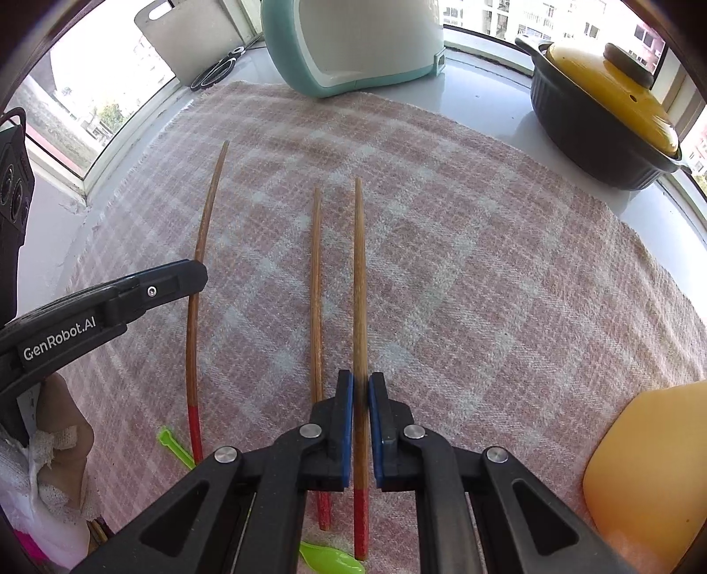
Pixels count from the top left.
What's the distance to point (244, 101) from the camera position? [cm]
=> That's 23.8 cm.
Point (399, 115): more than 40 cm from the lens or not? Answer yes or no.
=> No
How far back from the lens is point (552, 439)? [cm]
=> That's 11.6 cm.
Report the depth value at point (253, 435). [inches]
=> 5.8 in or so.
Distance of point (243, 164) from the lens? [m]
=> Approximately 0.202 m.
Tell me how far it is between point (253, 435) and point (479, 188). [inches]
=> Around 8.6 in.
